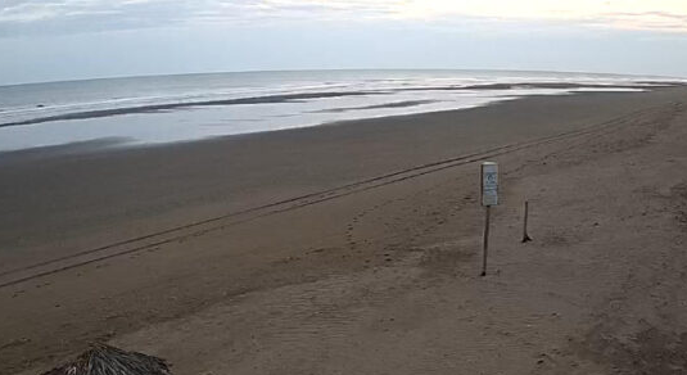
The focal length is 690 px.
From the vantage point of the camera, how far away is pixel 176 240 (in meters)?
13.7

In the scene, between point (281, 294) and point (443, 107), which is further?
point (443, 107)

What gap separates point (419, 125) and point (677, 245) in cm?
2261

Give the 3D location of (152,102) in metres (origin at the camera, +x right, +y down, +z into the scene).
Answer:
(-17.56, -7.81, 62.15)

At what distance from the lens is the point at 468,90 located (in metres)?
69.2

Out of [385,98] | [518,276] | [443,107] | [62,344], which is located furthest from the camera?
[385,98]

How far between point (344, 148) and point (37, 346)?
18.4 metres

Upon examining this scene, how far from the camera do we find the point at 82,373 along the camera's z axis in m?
4.64

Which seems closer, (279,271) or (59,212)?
(279,271)

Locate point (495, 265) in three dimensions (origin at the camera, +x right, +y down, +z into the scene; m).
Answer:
(2.37, 1.23, 10.89)

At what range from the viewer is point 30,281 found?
11373 mm

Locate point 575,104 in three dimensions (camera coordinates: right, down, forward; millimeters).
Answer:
(14825, -5286, 44801)

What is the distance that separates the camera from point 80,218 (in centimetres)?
1575

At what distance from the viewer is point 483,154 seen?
944 inches

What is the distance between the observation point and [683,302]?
30.0 ft

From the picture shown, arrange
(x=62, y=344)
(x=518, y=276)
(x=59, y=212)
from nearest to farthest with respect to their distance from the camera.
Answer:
1. (x=62, y=344)
2. (x=518, y=276)
3. (x=59, y=212)

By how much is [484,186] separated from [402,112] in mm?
32719

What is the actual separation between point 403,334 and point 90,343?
402 centimetres

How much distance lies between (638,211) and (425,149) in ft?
39.9

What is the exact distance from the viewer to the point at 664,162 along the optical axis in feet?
63.4

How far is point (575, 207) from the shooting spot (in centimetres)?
1457

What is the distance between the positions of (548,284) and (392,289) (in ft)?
7.34

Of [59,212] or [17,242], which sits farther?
[59,212]
